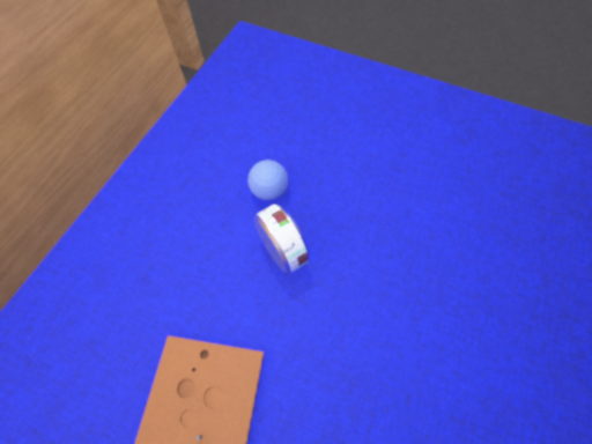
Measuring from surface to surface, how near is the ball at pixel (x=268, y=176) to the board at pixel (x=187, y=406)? approx. 8 inches
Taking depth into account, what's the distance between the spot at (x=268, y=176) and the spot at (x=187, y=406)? approx. 12 inches
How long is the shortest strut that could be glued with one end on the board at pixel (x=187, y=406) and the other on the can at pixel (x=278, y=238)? approx. 4 inches
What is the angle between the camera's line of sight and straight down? approx. 26 degrees
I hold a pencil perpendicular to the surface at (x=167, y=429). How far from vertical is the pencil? approx. 0 degrees
